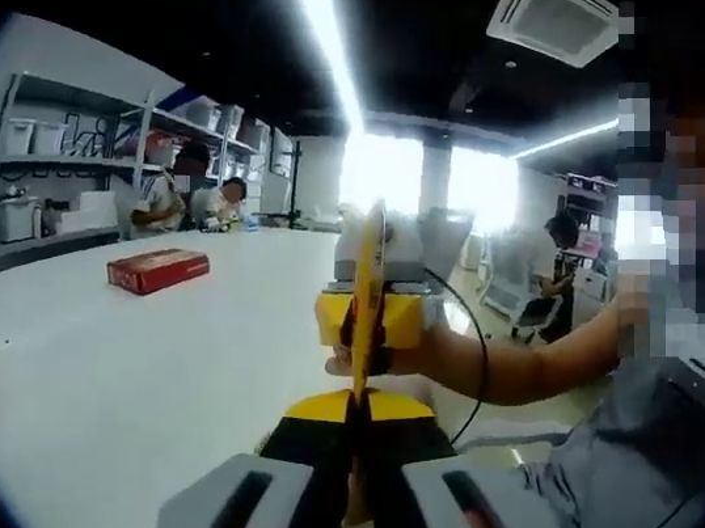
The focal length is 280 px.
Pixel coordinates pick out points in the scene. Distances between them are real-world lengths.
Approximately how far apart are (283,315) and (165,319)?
0.21 metres

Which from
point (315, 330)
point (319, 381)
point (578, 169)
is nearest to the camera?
point (319, 381)

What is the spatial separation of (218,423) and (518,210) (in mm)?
5771

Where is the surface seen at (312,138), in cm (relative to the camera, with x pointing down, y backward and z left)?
(-243.6, -498.1, 80.1)

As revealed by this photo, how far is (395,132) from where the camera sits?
4788 mm

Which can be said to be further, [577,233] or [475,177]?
[475,177]

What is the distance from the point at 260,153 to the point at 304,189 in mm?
1096

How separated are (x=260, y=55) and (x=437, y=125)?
3114 millimetres

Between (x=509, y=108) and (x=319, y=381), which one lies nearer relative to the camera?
(x=319, y=381)

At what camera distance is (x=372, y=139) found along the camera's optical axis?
486.7 centimetres

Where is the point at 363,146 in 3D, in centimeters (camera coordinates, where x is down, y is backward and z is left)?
(-221.7, -490.1, -19.0)

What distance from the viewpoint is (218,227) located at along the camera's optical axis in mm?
1480

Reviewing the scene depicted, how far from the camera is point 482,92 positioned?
284.5cm

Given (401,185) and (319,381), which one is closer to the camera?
(319,381)

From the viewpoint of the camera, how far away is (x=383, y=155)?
4892mm

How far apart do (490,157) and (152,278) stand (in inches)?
222.00

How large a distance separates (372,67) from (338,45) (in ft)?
2.91

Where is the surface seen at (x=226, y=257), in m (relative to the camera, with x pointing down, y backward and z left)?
(-0.022, -0.885, 0.434)

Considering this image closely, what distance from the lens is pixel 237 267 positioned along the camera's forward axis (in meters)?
0.77

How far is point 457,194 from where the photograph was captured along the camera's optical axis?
190.39 inches

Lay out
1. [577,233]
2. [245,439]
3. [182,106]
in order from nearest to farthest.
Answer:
[245,439]
[577,233]
[182,106]

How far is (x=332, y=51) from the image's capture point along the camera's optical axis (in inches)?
86.73

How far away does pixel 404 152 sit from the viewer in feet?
15.90
